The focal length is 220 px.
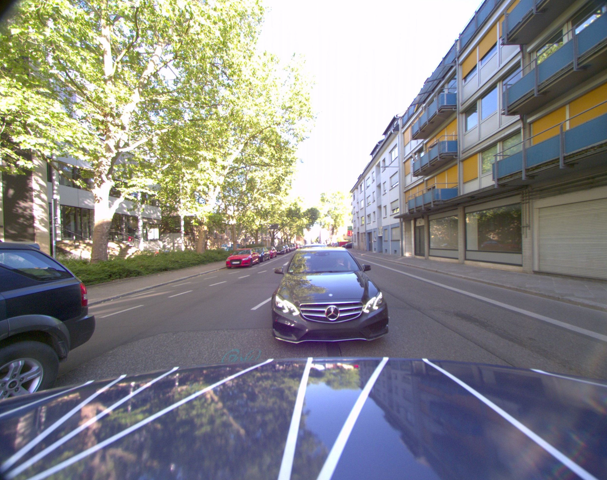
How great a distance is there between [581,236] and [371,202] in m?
26.3

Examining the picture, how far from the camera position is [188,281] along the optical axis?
11712 millimetres

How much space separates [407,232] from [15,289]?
22.2m

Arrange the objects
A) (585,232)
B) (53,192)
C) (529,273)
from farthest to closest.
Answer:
(53,192) > (529,273) > (585,232)

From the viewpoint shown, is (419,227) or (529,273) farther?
(419,227)

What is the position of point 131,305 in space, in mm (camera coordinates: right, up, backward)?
(-5343, -2059, -7115)

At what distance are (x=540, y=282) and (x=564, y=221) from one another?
224cm

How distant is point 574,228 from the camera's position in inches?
283

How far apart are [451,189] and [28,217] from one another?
24864 mm

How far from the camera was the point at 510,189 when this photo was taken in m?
8.80

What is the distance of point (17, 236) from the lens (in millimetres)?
13245

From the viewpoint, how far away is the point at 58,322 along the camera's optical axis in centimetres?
253

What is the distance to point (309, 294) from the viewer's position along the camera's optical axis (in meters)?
3.56

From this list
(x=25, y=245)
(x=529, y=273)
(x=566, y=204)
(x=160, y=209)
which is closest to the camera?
(x=566, y=204)

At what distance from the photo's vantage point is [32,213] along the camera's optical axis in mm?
13973

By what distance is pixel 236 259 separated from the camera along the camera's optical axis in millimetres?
16036

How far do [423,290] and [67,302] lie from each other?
28.3ft

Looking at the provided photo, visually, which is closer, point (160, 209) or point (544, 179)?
point (544, 179)

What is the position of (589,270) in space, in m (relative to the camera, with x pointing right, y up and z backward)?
(9.09, -0.96, -6.77)

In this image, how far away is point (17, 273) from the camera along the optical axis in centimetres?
242

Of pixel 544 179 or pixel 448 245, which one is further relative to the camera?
pixel 448 245

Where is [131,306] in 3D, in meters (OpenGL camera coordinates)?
(-5.22, -2.04, -6.93)

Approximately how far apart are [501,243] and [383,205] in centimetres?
1258
